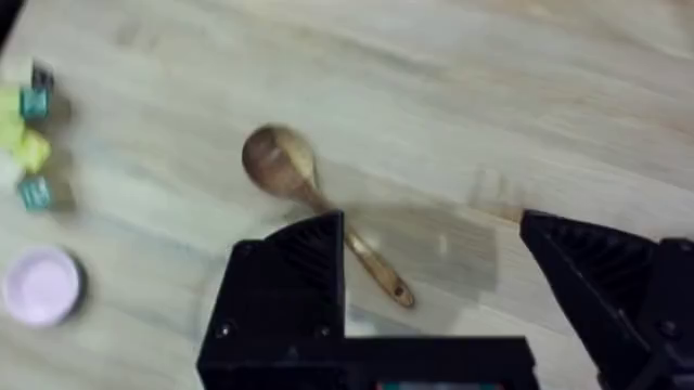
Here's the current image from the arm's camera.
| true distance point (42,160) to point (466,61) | 47.6 cm |
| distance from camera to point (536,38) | 44.5 cm |
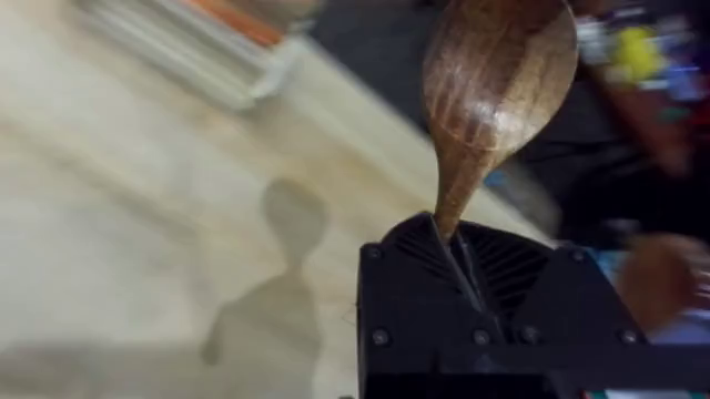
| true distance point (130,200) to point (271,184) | 13.1 cm |
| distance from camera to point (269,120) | 45.0 cm |
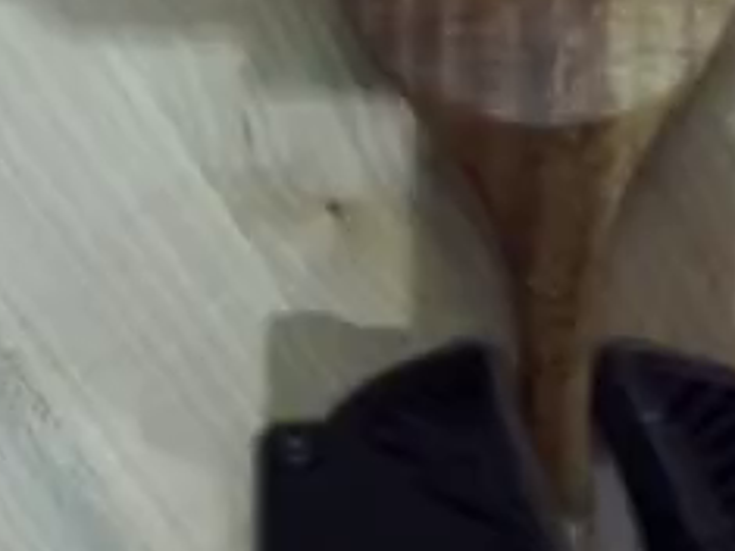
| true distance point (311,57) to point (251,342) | 5.1 cm |
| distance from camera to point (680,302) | 21.9 cm |
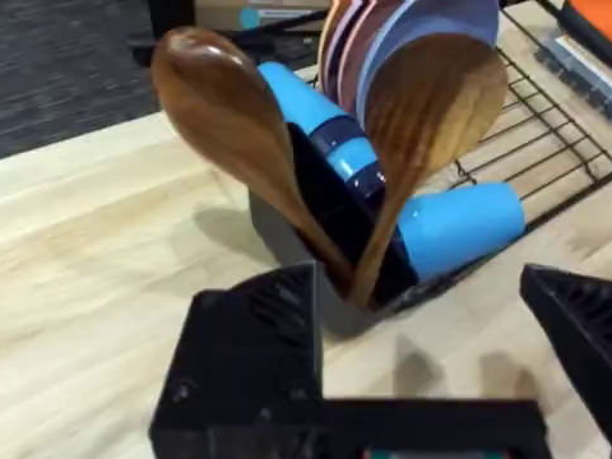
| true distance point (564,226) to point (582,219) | 2.7 cm |
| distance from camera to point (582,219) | 51.5 cm |
